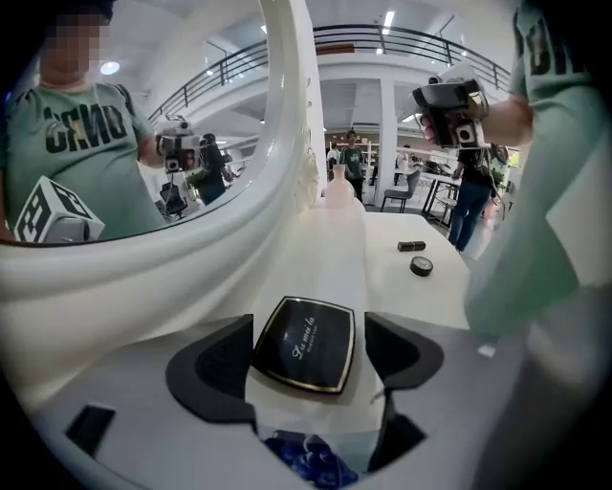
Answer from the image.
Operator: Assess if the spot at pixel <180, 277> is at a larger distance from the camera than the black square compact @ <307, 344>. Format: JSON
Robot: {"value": false}
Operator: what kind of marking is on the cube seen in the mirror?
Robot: It has a black and white blocky pattern, like a fiducial marker.
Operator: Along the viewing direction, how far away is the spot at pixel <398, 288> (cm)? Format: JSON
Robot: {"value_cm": 24.3}
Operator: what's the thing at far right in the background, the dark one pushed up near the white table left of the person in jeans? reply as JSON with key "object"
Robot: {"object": "chair"}
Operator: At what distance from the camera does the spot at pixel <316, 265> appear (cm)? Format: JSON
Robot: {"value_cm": 18.9}
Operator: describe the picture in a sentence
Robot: A wrist-mounted fisheye view shows a gripper over a black case on a white vanity, with a mirror reflecting a person in a green shirt and a large room with a railed upper level behind.
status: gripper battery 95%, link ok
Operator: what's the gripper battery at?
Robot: The gripper battery is at 95%.
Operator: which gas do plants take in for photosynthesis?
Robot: Plants take in carbon dioxide.
